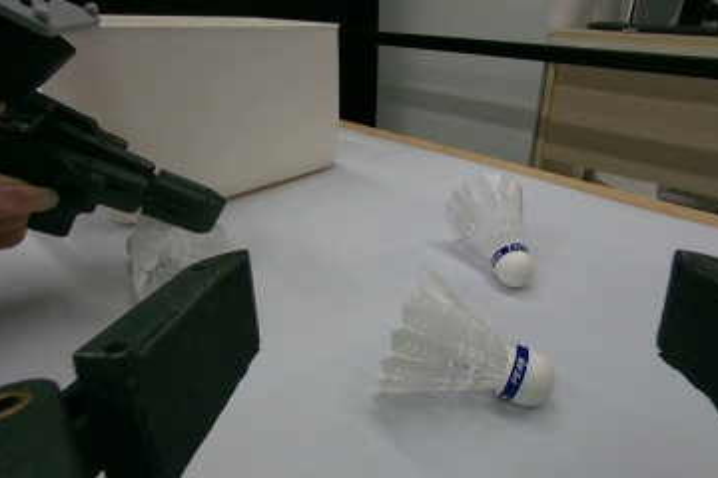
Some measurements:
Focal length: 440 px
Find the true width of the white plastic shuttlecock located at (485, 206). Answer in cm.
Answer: approx. 4.5 cm
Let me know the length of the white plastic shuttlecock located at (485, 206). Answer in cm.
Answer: approx. 7.0 cm
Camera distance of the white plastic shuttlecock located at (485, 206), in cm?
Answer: approx. 30.6 cm
